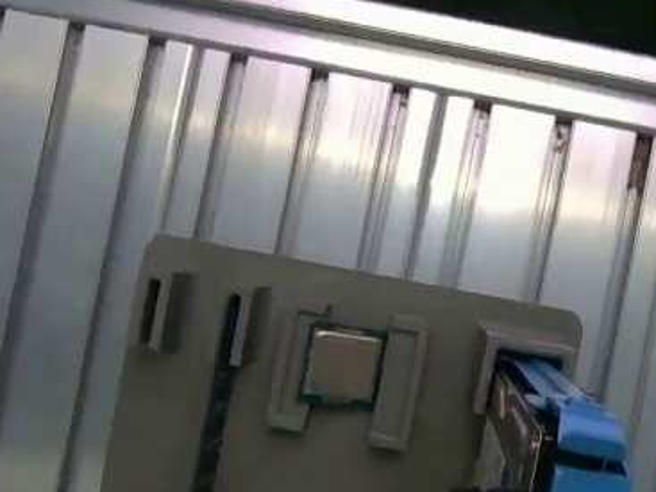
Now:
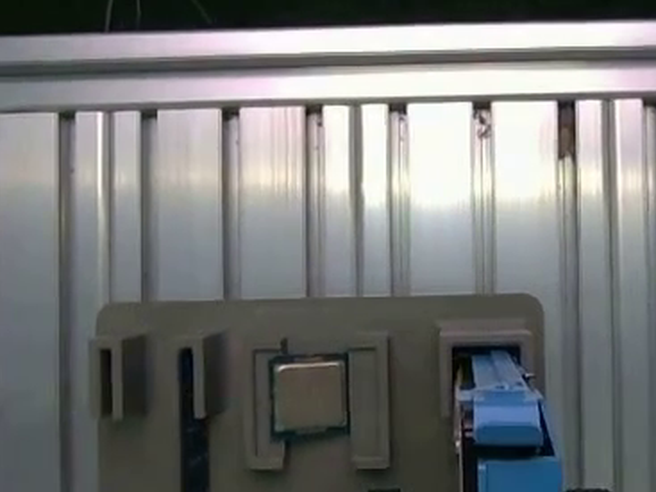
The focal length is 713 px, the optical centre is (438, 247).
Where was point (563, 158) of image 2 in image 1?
[630, 189]
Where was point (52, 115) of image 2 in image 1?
[143, 38]
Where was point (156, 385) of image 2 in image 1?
[192, 324]
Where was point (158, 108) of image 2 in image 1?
[250, 54]
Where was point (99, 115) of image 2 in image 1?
[189, 48]
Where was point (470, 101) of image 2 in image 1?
[555, 114]
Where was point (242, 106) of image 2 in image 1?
[332, 71]
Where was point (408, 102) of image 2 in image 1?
[494, 103]
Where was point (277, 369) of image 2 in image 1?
[317, 334]
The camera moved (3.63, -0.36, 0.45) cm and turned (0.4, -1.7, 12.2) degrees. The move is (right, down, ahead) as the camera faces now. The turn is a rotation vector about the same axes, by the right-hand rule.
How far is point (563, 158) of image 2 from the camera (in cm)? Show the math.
Match in image 1: (630, 189)
Lens distortion: small
Corrected for the turn = (630, 189) rotated by (-0.4, 1.7, -12.2) degrees = (636, 152)
Parallax in x = 636 - 563 = 73 px
Pixels from centre = 636 - 438 = 198 px
Depth = (focal length · move right - pixels from centre · move ahead) / parallax = (713 · 3.63 - 198 · 0.45) / 73 = (2588.19 - 89.1) / 73 = 2499.09 / 73 = 34.2 cm
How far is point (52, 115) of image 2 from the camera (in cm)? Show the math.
Match in image 1: (143, 38)
Lens distortion: small
Corrected for the turn = (143, 38) rotated by (-0.4, 1.7, -12.2) degrees = (132, 110)
Parallax in x = 132 - 52 = 80 px
Pixels from centre = 132 - 438 = -306 px
Depth = (focal length · move right - pixels from centre · move ahead) / parallax = (713 · 3.63 - (-306) · 0.45) / 80 = (2588.19 - (-137.7)) / 80 = 2725.89 / 80 = 34.1 cm
